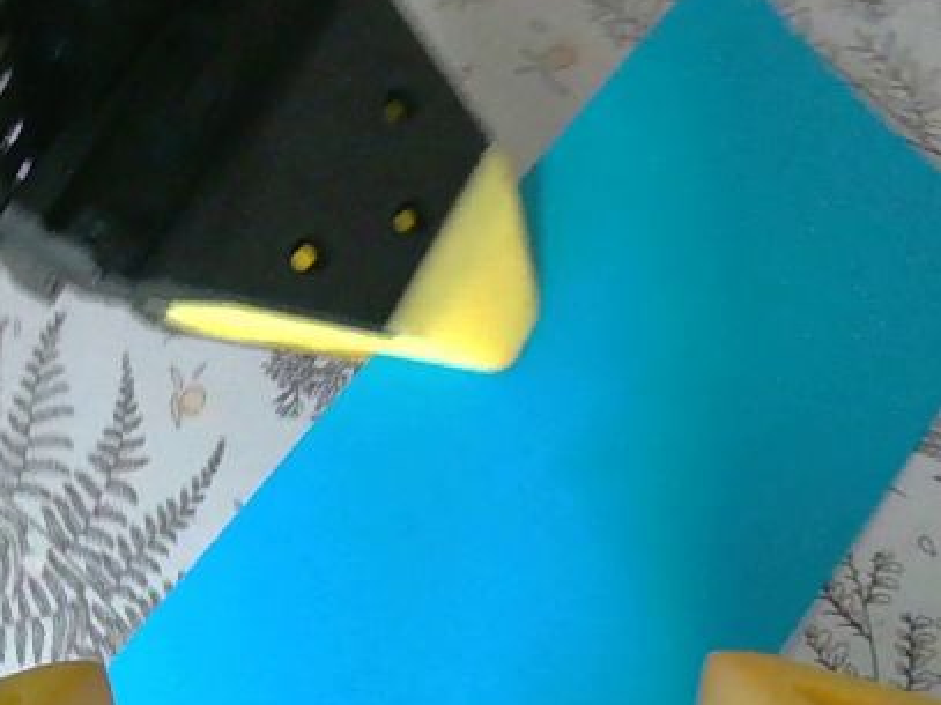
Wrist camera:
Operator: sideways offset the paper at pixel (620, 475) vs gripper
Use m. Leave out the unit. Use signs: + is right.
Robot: +0.042
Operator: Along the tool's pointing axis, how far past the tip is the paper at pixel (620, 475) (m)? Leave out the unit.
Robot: 0.075
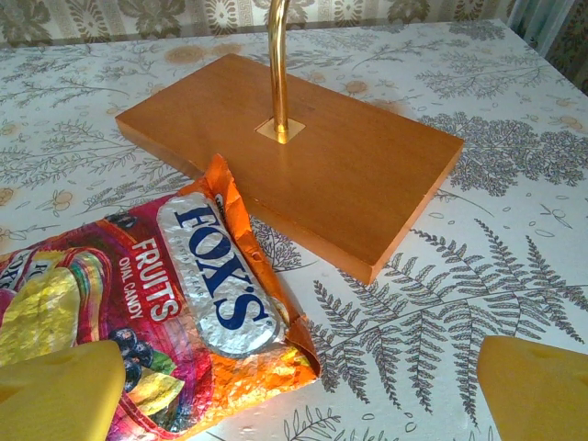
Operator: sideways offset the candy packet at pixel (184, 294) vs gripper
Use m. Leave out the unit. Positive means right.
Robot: -0.048
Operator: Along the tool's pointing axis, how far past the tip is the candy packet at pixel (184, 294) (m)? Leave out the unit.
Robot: 0.053
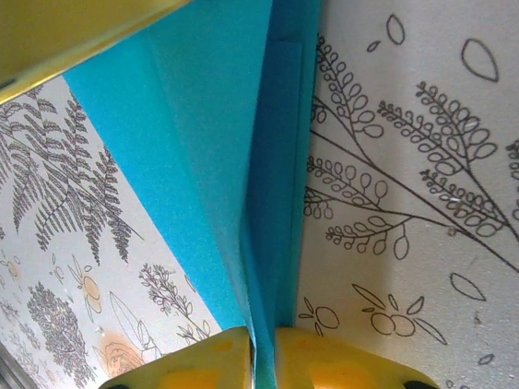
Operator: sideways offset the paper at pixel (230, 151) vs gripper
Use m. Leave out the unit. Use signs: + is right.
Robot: -0.007
